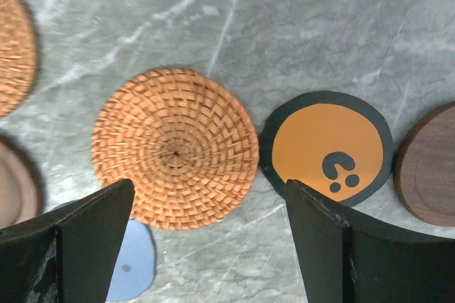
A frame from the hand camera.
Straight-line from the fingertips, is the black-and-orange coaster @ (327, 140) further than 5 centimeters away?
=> Yes
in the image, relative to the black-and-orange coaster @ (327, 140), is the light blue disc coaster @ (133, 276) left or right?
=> Left
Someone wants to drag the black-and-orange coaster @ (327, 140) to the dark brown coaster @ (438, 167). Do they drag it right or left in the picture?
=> Right
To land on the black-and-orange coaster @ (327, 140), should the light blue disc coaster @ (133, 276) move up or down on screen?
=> Up
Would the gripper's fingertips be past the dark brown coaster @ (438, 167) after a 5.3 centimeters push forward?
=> Yes
